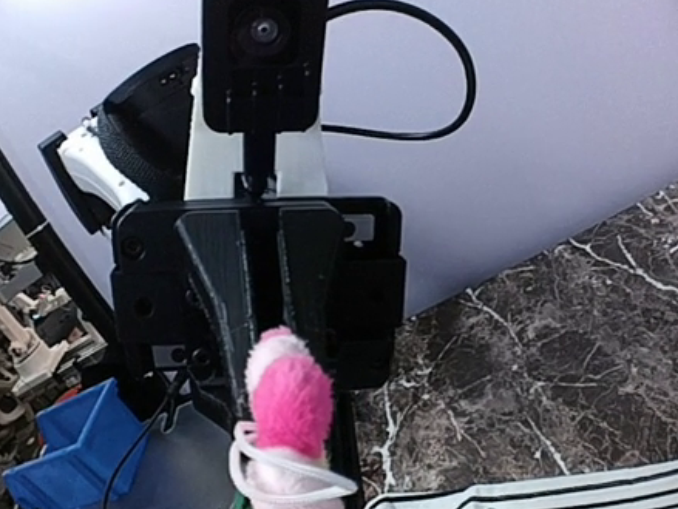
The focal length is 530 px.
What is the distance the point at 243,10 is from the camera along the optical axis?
135 millimetres

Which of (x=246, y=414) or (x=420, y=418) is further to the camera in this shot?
(x=420, y=418)

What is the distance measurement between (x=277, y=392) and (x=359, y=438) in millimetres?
516

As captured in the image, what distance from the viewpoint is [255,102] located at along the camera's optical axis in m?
0.152

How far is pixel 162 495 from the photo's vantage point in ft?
2.077

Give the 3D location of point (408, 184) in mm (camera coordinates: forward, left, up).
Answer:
(692, -91, 93)

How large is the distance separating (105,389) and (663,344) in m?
0.732

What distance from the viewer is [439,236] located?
2.365ft

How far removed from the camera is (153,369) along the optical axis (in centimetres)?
18.4

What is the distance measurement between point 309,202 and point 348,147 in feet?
1.671

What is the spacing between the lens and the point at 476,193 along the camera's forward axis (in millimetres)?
700

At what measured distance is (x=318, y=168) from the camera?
0.617ft

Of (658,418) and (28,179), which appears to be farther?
(28,179)

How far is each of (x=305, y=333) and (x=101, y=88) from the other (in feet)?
2.063

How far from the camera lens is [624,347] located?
477 mm

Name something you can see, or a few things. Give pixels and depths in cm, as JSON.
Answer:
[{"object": "blue bin", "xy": [70, 452], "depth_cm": 62.4}, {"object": "brooch", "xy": [297, 491], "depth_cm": 7.2}]

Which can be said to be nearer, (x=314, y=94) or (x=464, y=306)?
(x=314, y=94)

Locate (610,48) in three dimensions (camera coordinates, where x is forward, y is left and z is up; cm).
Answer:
(63.3, -37.3, 29.3)
